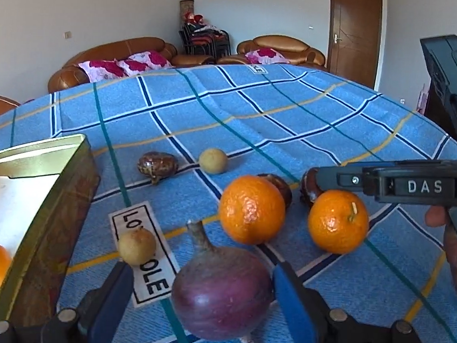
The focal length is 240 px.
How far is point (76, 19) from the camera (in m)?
1.937
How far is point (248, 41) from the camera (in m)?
3.199
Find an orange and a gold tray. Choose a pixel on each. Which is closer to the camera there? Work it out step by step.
Orange: pixel (252, 210), depth ≈ 15.1 cm
Gold tray: pixel (27, 297), depth ≈ 10.7 cm
Comparison: 10.7 < 15.1
Answer: gold tray
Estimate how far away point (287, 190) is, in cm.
19.3
